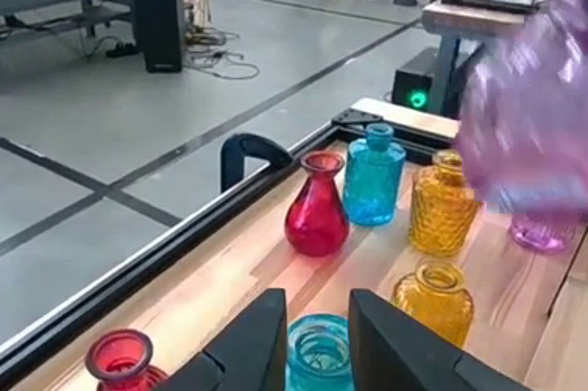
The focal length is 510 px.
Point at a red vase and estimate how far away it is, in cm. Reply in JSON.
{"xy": [317, 228], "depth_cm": 51.5}
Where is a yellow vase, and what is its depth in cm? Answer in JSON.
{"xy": [432, 296], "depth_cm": 36.1}
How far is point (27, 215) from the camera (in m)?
2.05
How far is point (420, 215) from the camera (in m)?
0.54
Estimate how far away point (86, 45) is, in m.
3.79
